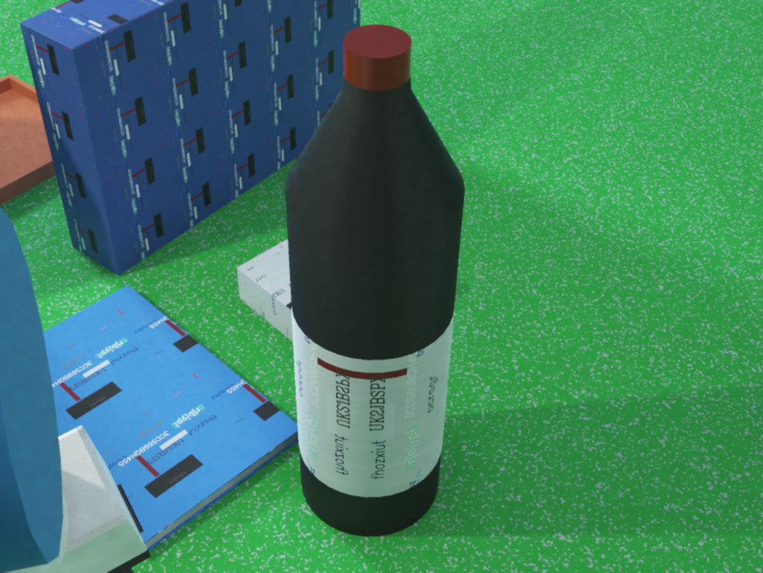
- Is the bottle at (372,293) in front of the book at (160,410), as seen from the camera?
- Yes.
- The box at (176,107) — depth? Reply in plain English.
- Seen from the camera, the box at (176,107) lies at a depth of 30.3 inches.
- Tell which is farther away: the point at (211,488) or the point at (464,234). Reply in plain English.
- Ranking the point at (211,488) and the point at (464,234) by depth, the farther comes out as the point at (464,234).
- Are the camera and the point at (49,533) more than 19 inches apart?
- No.
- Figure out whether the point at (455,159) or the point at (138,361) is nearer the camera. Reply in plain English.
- Checking the point at (138,361) against the point at (455,159), the one with less depth is the point at (138,361).
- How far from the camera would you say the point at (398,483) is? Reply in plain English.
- The distance from the camera to the point at (398,483) comes out to 23.6 inches.
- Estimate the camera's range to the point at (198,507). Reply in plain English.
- The image puts the point at (198,507) at a depth of 25.1 inches.
